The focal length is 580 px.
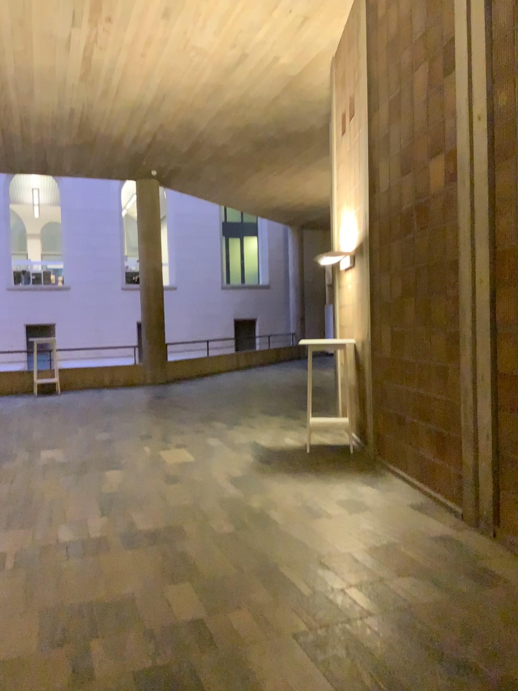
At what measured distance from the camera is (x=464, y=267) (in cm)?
380

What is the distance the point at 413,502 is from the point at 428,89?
3.05m

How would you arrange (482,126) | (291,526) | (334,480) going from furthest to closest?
(334,480)
(291,526)
(482,126)

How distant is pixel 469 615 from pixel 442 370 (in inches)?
75.7

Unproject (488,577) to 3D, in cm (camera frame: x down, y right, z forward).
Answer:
(127, 122, 306)

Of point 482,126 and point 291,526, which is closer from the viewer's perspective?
point 482,126

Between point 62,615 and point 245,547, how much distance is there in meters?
1.15

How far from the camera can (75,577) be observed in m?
3.16

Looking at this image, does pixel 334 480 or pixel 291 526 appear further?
pixel 334 480

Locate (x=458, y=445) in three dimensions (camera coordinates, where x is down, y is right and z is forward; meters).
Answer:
(0.74, 1.38, 3.97)

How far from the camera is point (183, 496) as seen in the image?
4.52 metres

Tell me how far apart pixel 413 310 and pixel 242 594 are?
273cm

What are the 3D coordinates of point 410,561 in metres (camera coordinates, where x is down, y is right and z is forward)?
(1.27, 0.87, 3.29)

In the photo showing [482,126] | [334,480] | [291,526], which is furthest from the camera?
[334,480]

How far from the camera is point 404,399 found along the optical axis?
4945 millimetres

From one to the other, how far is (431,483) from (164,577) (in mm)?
2280

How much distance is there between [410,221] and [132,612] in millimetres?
3508

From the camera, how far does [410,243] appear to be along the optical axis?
4.73 meters

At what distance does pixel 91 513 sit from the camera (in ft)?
13.8

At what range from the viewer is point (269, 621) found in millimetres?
2670

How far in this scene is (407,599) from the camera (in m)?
2.85

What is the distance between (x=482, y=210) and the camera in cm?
361
